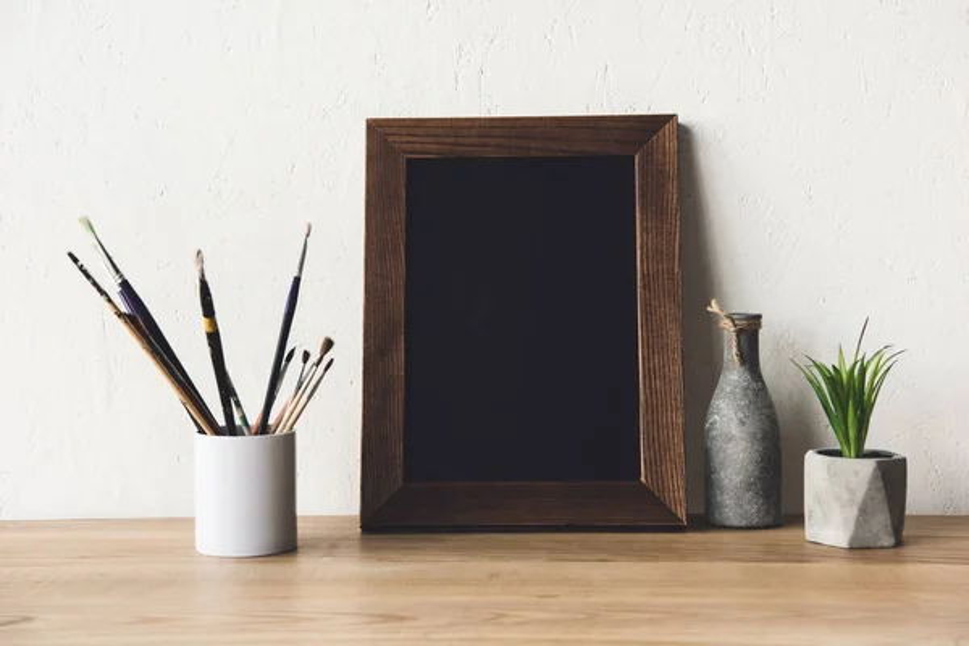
est. distance the white ceramic cup at (244, 494) to the paintbrush at (283, 339): 0.13 m.
the white ceramic cup width, estimated: 0.08 m.
the concrete planter breadth: 0.08 m.
